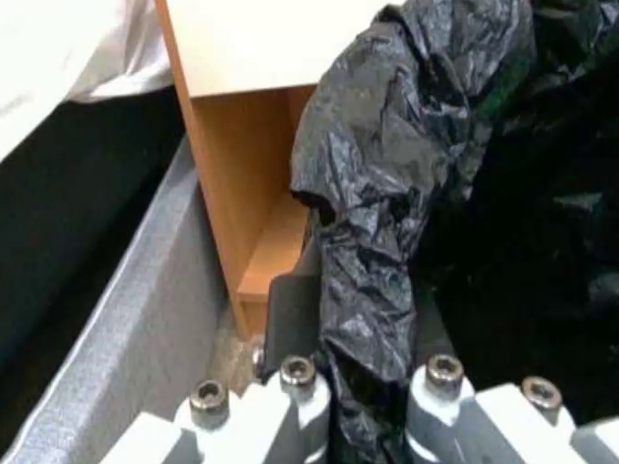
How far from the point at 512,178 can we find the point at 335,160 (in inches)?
3.87

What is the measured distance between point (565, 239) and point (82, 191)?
0.40m

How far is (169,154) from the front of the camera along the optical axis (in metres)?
0.60

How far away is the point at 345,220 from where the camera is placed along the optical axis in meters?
0.11

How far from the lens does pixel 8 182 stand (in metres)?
0.34

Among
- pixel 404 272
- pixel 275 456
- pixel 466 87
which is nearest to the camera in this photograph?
pixel 275 456

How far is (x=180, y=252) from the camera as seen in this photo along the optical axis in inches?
19.95

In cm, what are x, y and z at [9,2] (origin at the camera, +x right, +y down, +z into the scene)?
(-18.9, -10.8, 28.1)

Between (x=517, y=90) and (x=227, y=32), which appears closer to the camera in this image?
(x=517, y=90)

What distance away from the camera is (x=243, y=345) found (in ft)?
2.04

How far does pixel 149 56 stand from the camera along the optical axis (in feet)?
1.65

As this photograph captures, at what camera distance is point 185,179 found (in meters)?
0.57

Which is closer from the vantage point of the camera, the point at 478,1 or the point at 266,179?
the point at 478,1

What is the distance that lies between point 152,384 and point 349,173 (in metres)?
0.39

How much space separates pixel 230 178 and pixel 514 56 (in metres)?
0.46

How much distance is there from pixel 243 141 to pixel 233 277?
0.14 m

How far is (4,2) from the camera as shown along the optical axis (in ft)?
0.92

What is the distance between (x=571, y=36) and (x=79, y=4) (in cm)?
30.2

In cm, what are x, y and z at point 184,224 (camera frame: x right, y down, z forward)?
(-14.7, -0.6, 52.3)

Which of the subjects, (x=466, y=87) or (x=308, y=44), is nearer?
(x=466, y=87)

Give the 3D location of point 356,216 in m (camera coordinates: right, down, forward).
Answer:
(0.012, -0.003, 0.112)

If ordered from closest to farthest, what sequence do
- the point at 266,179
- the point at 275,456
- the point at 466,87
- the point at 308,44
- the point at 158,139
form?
the point at 275,456, the point at 466,87, the point at 308,44, the point at 158,139, the point at 266,179

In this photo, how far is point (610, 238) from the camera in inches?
7.59
